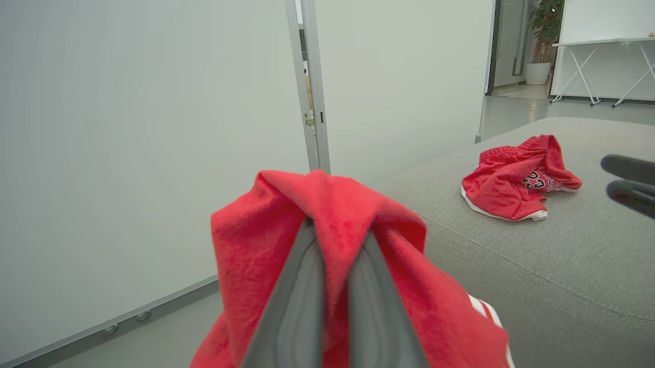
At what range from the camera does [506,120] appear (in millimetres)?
2500

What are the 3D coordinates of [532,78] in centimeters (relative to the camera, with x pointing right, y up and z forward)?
(346.0, 166.5, 413.6)

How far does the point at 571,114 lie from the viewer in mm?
2428

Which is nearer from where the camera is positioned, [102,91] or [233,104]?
[102,91]

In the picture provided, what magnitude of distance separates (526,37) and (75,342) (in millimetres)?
5962

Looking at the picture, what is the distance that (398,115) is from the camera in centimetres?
97.6

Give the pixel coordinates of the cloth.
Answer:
(327, 214)

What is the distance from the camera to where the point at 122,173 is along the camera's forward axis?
1.856ft

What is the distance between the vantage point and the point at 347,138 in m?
0.88

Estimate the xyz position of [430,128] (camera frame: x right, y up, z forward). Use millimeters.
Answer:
(446, 210, 1098)

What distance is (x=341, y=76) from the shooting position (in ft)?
2.63

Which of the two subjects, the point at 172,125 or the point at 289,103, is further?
the point at 289,103

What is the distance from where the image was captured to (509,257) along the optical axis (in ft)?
1.24

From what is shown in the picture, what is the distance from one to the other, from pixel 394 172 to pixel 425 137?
22.1cm

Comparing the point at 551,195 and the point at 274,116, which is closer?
the point at 551,195

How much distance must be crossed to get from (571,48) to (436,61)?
318.9 cm

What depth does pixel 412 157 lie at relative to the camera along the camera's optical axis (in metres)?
1.09

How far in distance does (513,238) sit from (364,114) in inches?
24.08
